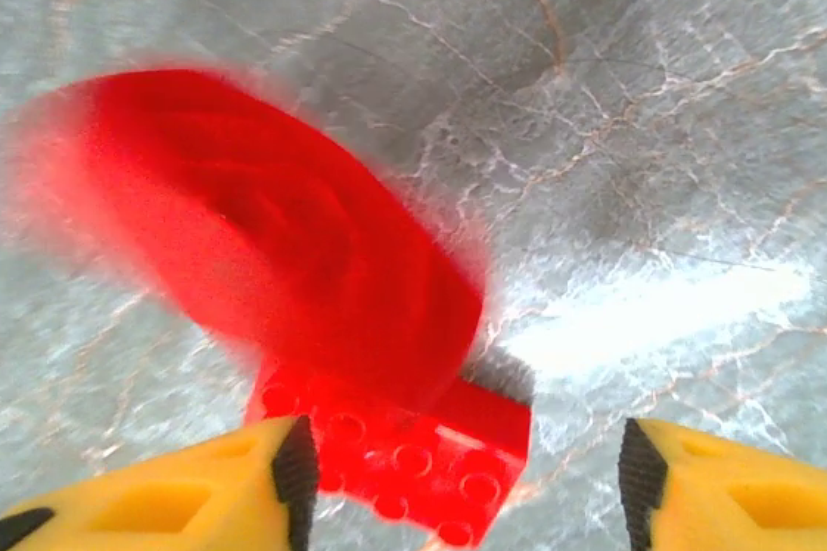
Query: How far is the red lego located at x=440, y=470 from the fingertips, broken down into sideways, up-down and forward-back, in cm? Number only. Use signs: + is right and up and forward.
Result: (-0.7, -3.5, 2.5)
